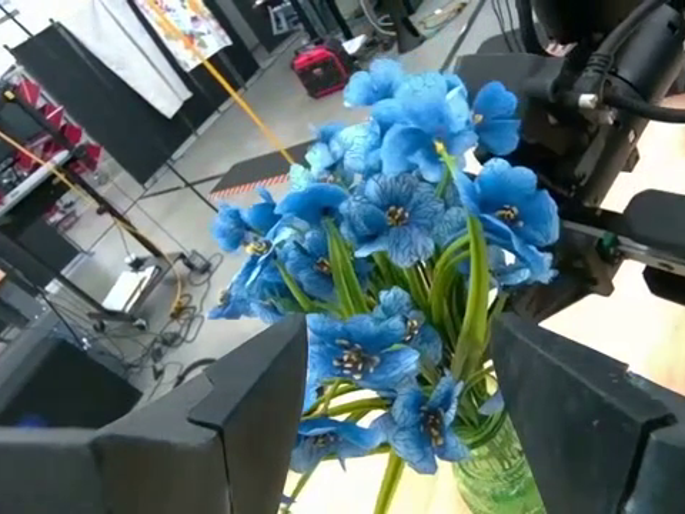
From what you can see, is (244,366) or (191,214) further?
(191,214)

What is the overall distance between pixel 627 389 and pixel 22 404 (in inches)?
97.64

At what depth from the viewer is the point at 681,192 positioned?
46.3 cm

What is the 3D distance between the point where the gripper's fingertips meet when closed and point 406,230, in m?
0.057

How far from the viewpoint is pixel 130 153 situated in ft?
16.990

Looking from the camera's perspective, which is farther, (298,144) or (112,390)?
(298,144)

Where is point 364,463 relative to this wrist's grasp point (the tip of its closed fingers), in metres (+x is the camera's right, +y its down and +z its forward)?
(0.006, 0.169, 0.311)

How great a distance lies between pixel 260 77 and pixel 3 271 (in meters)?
4.407

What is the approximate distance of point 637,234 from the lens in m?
0.181

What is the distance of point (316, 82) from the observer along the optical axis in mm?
4214

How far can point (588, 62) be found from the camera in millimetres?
210

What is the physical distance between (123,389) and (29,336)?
49.2 cm

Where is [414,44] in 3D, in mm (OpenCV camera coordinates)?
(611, -1789, 3883)

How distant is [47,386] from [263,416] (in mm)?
2462

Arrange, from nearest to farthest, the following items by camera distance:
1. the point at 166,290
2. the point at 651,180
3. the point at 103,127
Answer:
the point at 651,180, the point at 166,290, the point at 103,127

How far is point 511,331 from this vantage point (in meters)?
0.097

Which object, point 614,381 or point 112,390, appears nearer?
point 614,381

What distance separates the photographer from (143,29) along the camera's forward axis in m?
5.202

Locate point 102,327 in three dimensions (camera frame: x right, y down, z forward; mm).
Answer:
(-1585, 467, 3088)

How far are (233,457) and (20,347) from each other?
2.591 metres

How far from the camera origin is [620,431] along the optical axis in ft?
0.204

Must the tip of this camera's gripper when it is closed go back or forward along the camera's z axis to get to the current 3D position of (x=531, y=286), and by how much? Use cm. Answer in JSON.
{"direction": "forward", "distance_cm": 10.5}

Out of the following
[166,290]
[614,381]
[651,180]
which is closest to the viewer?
[614,381]

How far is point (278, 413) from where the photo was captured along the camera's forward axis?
8.1 centimetres

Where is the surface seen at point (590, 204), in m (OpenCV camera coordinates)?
(0.118, -0.025, 0.215)

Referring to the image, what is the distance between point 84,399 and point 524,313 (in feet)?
8.053

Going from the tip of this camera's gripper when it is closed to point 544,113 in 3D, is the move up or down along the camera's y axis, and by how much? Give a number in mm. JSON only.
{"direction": "up", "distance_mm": 79}
